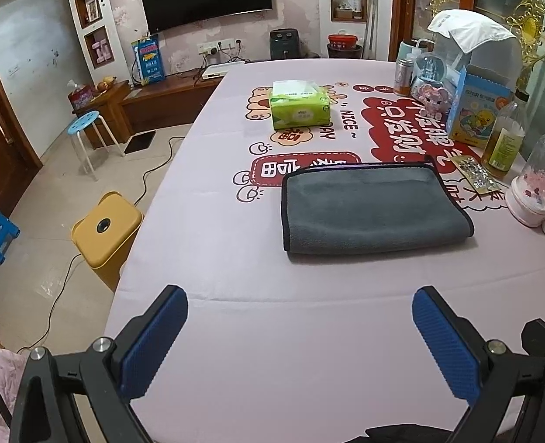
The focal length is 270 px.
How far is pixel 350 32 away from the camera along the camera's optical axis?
168.0cm

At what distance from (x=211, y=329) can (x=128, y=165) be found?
6.577ft

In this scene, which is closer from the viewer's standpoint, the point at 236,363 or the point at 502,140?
the point at 236,363

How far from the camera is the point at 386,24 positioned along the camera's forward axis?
1397mm

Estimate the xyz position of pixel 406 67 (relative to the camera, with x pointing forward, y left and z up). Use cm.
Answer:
(59.8, -37.1, 43.7)

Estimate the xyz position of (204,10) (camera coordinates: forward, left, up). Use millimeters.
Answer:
(1647, 610, 1701)

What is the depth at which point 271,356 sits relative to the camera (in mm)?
297

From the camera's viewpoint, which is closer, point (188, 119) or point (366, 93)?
point (366, 93)

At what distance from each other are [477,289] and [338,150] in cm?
37.2

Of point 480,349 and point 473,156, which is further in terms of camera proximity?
point 473,156

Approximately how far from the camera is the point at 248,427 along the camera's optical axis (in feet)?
0.795

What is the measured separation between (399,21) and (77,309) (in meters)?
2.537

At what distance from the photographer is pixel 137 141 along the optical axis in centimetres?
214.2

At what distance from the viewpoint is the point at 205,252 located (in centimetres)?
40.7

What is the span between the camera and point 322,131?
0.574m

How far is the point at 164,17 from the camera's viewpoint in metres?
1.670

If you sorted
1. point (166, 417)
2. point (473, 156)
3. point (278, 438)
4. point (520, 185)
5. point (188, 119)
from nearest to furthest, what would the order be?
point (278, 438) < point (166, 417) < point (520, 185) < point (473, 156) < point (188, 119)

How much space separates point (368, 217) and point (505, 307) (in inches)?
10.54

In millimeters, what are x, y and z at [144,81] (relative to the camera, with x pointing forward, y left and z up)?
(2082, 1238, 1287)

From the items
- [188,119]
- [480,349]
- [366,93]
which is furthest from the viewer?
[188,119]

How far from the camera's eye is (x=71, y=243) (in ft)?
4.773

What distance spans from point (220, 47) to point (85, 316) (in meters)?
2.229

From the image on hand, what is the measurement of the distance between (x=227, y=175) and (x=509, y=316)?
1.810 feet
